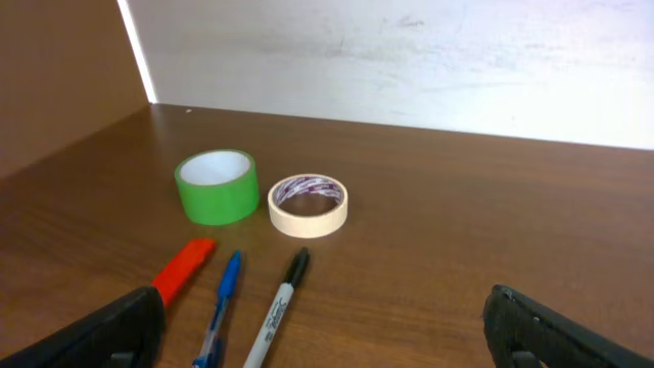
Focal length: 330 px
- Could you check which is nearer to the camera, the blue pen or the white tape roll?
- The blue pen
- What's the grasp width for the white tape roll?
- About 0.084m
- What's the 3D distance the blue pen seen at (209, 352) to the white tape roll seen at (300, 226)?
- About 0.142m
